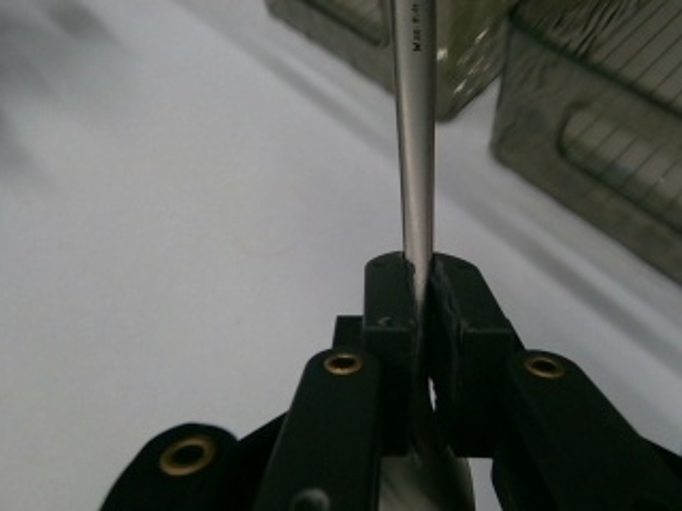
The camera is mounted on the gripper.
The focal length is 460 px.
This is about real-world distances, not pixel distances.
The segment joining pixel (x=197, y=282) and pixel (x=197, y=354) has a length of 0.035 m.
Looking through the camera, pixel (x=30, y=250) is about 0.253 m away.
Pixel (x=62, y=26) and pixel (x=286, y=128) are 0.201 m apart.
Pixel (x=197, y=354) is at a depth of 0.209 m.
Pixel (x=286, y=128) appears at a camera distance of 0.253 m.
Looking at pixel (x=62, y=26) and pixel (x=663, y=79), what sits nearer the lens is pixel (x=663, y=79).
Between pixel (x=99, y=339) and pixel (x=30, y=250), the distance is 0.072 m.
